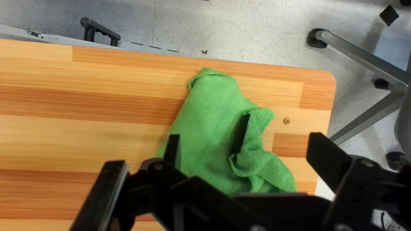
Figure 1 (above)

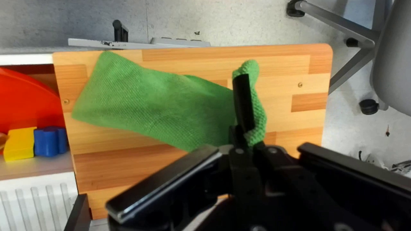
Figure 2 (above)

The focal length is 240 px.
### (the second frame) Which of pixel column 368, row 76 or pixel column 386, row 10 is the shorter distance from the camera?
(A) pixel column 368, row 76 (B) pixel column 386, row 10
(B)

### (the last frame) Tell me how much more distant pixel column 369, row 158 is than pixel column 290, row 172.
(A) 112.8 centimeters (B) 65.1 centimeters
(A)

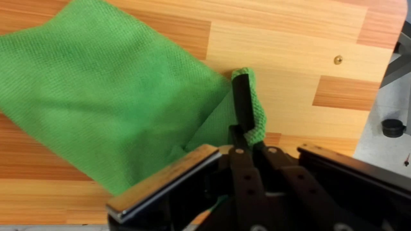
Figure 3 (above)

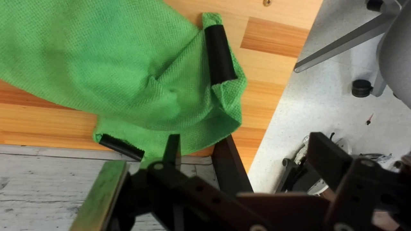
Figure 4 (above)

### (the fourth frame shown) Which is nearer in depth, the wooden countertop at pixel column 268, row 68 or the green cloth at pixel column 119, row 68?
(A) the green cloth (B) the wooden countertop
(A)

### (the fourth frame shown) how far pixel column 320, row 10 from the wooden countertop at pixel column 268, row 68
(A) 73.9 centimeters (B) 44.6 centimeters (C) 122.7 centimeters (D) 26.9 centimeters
(A)

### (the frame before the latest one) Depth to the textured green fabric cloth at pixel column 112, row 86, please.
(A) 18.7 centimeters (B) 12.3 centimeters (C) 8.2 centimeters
(A)

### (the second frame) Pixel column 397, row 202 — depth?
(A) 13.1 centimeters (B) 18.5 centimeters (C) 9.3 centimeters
(C)

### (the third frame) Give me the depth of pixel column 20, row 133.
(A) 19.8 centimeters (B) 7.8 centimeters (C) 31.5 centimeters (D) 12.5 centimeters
(A)

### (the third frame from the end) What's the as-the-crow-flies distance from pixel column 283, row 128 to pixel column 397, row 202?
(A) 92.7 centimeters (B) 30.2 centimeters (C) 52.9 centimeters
(B)

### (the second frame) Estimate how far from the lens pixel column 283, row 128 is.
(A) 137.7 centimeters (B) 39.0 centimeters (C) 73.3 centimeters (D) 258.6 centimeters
(B)

